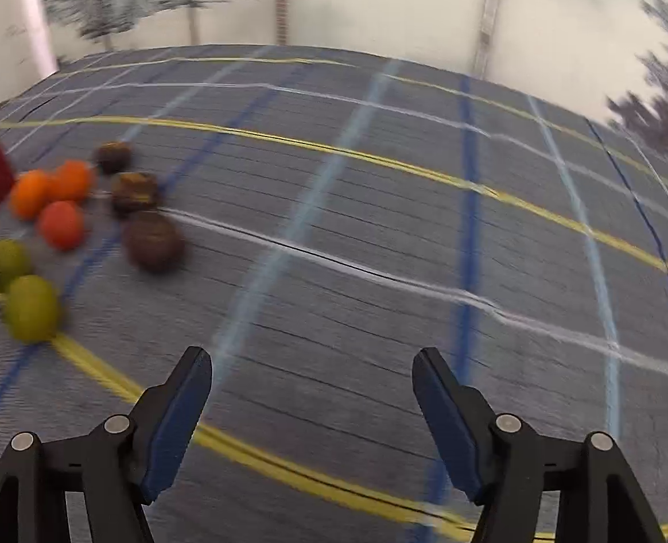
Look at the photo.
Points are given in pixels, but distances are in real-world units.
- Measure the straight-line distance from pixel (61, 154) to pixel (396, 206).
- roughly 0.329 meters
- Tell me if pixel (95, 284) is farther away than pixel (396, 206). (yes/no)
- no
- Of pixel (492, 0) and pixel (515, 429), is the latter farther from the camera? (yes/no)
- no
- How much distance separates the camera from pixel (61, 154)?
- roughly 0.266 meters
